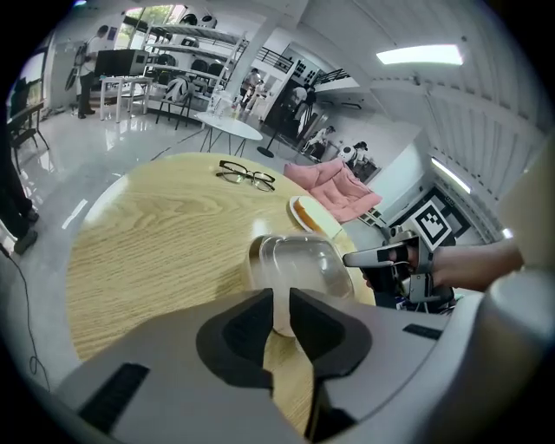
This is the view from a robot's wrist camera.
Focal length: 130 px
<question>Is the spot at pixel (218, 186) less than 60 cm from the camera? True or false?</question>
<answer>True.</answer>
